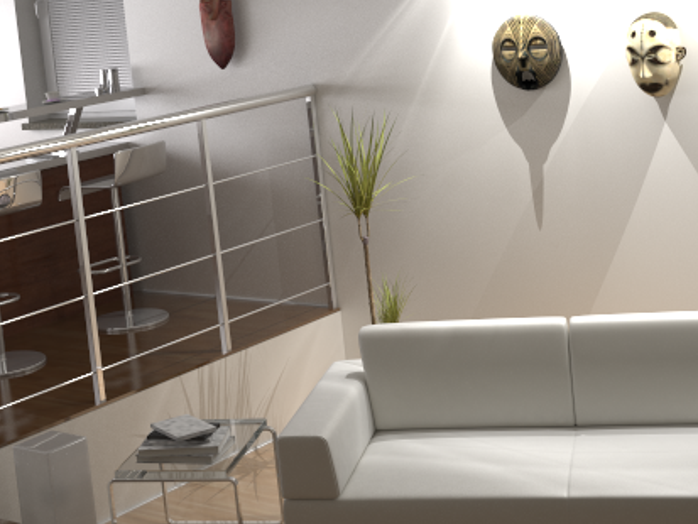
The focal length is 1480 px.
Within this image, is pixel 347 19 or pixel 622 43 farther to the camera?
pixel 347 19

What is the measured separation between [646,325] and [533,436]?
0.54 meters

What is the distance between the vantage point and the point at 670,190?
232 inches

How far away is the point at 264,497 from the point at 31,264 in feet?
6.23

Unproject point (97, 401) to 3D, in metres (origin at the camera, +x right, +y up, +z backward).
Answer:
(-0.98, -0.54, -5.82)

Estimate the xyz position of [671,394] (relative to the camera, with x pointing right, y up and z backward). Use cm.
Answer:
(106, -43, -514)

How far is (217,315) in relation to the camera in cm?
707

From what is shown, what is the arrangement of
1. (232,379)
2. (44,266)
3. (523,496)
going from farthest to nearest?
(44,266) > (232,379) > (523,496)

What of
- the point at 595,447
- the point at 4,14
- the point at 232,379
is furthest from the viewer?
the point at 4,14

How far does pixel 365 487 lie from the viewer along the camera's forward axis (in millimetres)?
4840

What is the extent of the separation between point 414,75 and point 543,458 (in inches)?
83.5

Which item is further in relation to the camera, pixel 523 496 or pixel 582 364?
pixel 582 364

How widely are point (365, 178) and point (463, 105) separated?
1.93ft

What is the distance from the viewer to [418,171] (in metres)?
6.56

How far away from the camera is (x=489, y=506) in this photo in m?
4.70

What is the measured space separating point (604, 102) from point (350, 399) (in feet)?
5.55

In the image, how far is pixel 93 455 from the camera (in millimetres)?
5768

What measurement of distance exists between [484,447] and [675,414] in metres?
0.64

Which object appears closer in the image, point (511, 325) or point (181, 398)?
point (511, 325)

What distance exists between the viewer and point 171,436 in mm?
5184

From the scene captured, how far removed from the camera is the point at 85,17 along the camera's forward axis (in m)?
7.79

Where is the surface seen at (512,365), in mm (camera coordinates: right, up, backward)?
(555, -345, -5244)

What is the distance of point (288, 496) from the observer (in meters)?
4.82
